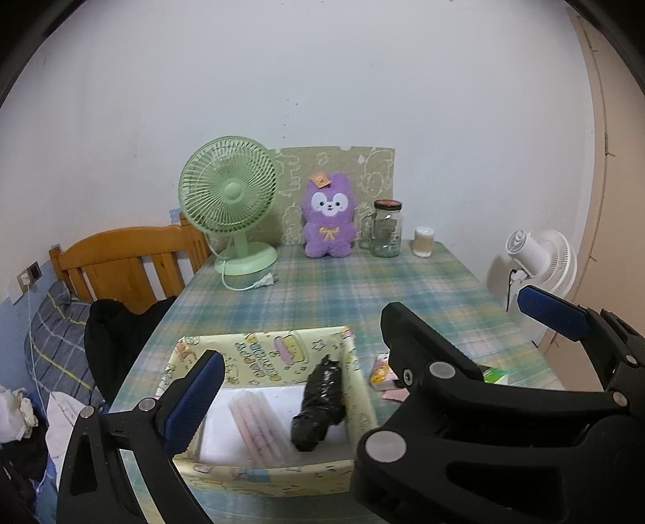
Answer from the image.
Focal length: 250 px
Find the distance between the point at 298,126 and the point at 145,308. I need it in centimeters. Around 86.1 cm
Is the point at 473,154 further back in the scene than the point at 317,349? Yes
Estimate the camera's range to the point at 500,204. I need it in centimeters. Around 68.3 cm
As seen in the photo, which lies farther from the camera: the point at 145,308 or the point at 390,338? The point at 145,308
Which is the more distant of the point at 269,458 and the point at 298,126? The point at 298,126
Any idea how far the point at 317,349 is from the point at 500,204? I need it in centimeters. Around 82.7 cm
